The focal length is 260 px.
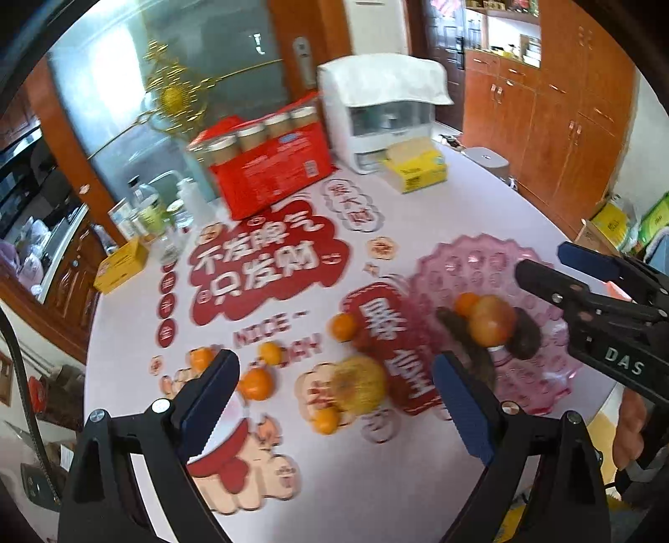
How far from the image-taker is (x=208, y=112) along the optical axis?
1.633 feet

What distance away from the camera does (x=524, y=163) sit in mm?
1347

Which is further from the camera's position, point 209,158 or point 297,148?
point 297,148

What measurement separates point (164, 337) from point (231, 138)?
41.5cm

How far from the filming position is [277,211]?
562mm

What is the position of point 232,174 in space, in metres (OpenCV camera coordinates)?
(-0.208, -0.226, 0.472)

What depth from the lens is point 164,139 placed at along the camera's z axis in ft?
1.615

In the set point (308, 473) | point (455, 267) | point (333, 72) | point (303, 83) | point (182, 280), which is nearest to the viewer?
point (308, 473)

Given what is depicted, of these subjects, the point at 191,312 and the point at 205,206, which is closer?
the point at 191,312

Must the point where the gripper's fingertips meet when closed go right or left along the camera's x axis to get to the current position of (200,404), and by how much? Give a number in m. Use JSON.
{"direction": "left", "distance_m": 0.046}

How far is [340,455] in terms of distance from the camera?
26.3 centimetres

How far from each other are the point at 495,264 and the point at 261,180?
1.590 feet

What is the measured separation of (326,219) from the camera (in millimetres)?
516

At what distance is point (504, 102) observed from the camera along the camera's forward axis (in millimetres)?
1197

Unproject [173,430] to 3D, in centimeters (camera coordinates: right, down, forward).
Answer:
(-5.2, 4.8, 6.2)

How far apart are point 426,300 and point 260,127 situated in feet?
1.540

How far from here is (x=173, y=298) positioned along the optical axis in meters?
0.456

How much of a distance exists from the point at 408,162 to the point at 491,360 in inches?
17.31

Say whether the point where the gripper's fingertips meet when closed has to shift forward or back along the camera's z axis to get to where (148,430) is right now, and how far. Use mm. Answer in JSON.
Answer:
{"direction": "back", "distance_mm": 76}

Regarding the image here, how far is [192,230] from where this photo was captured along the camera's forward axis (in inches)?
22.95

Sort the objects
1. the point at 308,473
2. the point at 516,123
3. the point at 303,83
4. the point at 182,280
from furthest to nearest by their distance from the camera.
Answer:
1. the point at 516,123
2. the point at 303,83
3. the point at 182,280
4. the point at 308,473

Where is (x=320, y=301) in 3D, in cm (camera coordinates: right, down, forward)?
(-1.9, 2.8, 40.0)

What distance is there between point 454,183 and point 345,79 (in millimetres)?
343

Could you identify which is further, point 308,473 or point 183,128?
point 183,128

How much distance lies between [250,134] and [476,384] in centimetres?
55.8

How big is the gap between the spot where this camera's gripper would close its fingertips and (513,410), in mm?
91

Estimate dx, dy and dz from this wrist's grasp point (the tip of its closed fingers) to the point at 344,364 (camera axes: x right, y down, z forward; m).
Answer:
(0.013, 0.056, 0.150)
